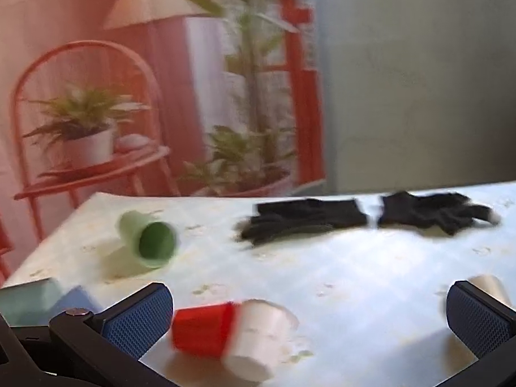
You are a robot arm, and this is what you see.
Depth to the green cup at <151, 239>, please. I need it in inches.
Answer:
23.3 in
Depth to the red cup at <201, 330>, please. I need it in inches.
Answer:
15.7 in
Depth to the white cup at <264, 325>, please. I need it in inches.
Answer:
15.6 in
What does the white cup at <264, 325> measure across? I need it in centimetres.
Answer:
5.4 cm
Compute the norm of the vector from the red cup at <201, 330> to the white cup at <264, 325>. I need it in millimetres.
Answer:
65 mm
